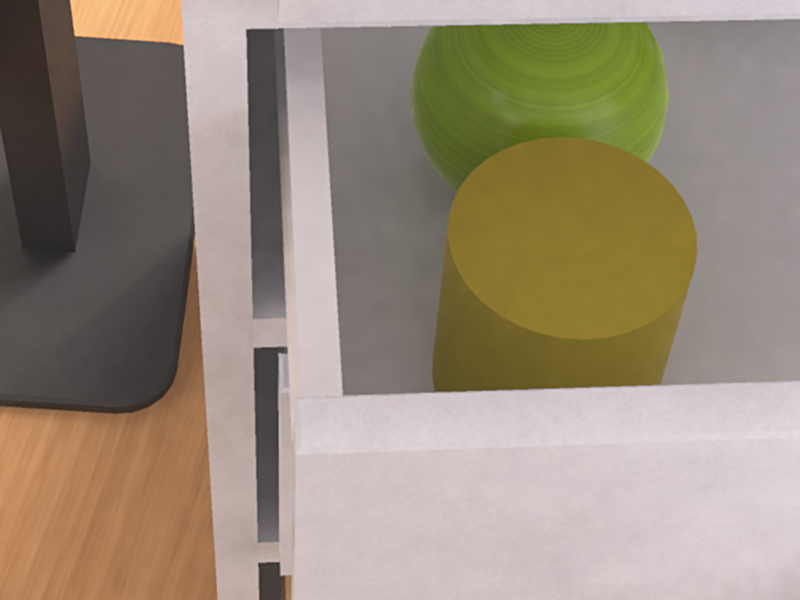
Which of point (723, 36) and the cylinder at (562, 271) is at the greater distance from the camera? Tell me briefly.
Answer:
That would be point (723, 36).
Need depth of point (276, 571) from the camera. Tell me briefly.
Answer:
It's roughly 72.0 centimeters from the lens.
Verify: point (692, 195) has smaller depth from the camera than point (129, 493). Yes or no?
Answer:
Yes.
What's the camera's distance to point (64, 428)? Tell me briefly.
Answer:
About 90.2 centimeters from the camera.
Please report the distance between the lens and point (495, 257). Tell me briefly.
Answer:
It's roughly 43.5 centimeters from the lens.
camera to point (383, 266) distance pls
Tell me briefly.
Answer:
It's roughly 50.2 centimeters from the lens.
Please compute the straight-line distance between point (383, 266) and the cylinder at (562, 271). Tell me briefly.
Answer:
About 7.9 centimeters.
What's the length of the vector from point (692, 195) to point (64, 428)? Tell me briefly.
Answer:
Approximately 45.3 centimeters.
